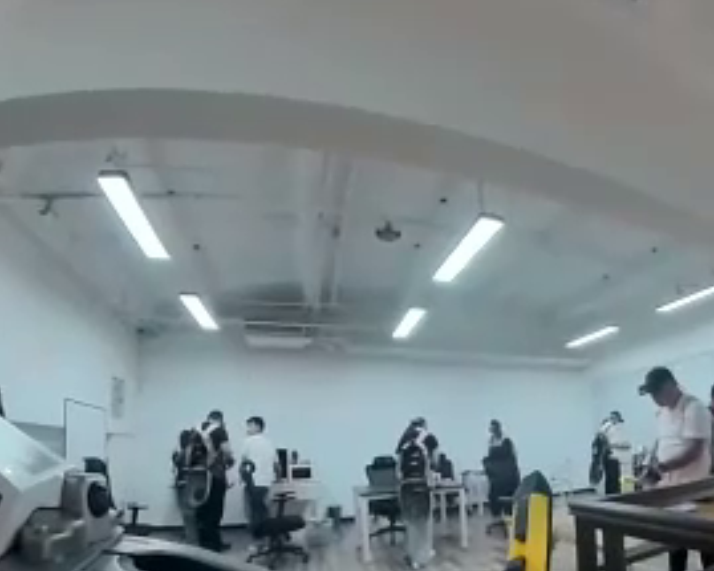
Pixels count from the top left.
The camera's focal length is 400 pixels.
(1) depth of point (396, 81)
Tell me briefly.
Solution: Point (396, 81) sits 126.8 cm from the camera.
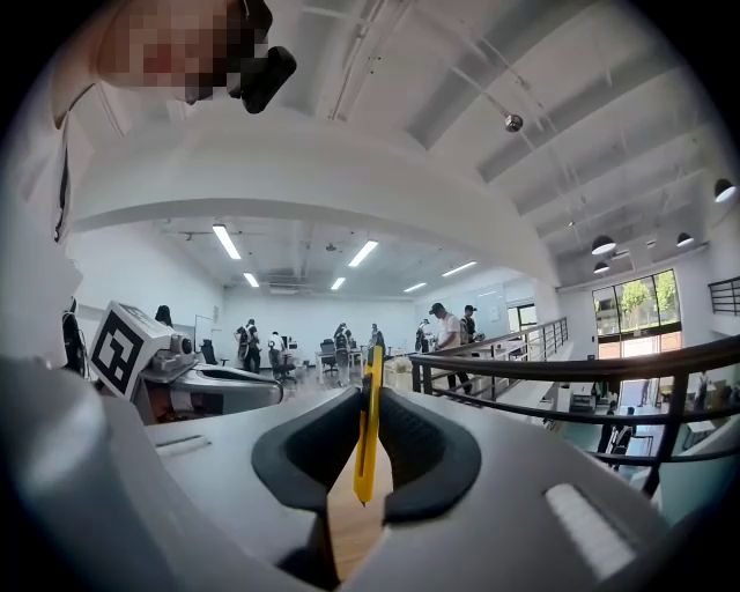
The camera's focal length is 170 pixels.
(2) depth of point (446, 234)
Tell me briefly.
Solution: Point (446, 234) sits 170.9 cm from the camera.
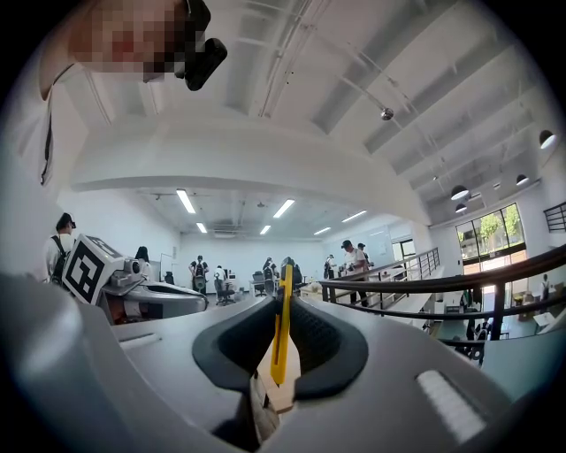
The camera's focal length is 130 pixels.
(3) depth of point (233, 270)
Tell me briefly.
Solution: Point (233, 270) sits 532.8 cm from the camera.
